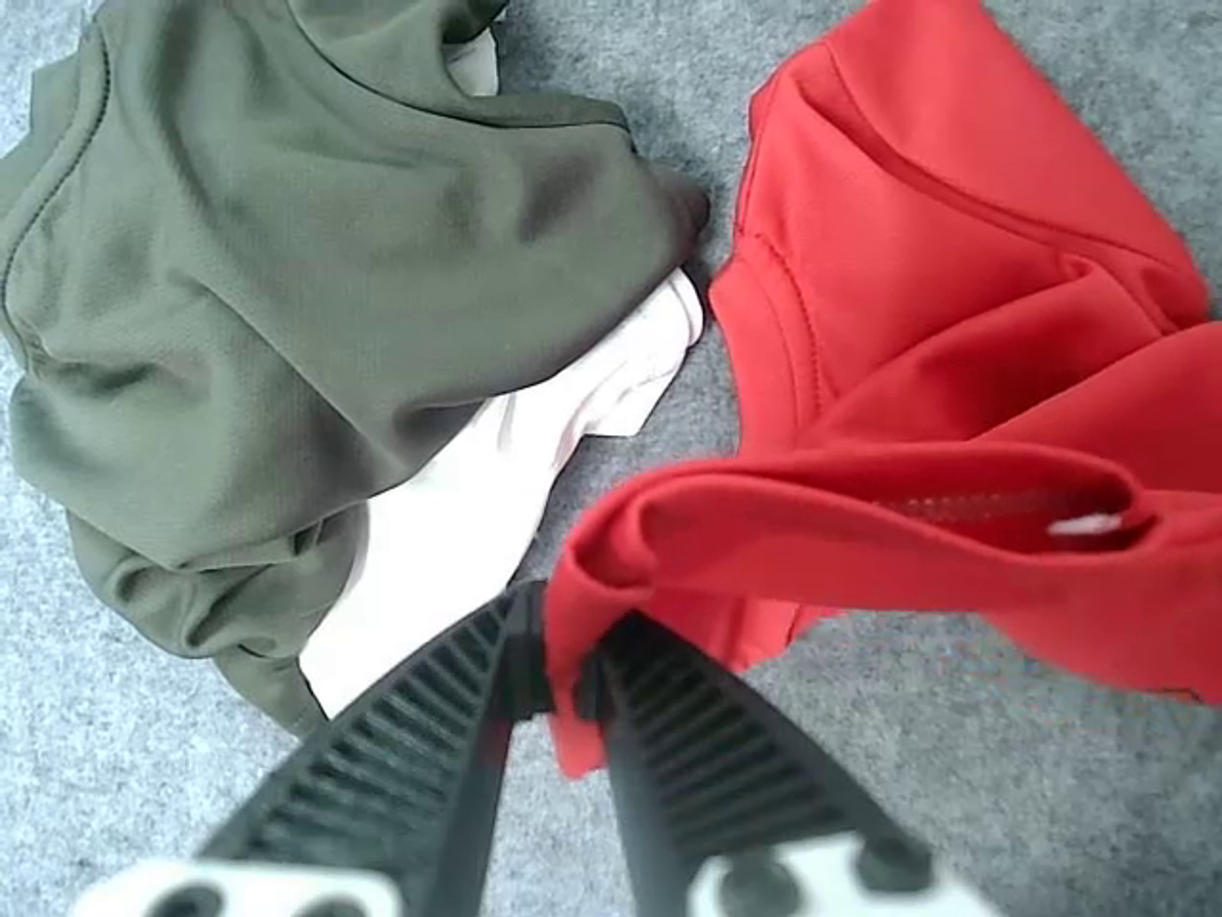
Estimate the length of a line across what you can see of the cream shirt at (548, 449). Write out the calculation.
Physical size ≈ 15.2 cm
Edges: (300, 659), (701, 322)
Size in pixels = √((701 - 300)² + (659 - 322)²) = 524 px
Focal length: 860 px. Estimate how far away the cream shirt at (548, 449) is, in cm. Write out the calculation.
Depth = focal length × physical size / size in pixels = 860 × 15.2 / 524 = 24.9 cm
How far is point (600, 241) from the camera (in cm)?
23.0
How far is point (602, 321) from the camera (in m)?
0.229
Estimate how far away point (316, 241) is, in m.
0.217
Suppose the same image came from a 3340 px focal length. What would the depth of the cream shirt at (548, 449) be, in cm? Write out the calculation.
Depth = focal length × physical size / size in pixels = 3340 × 15.2 / 524 = 96.9 cm
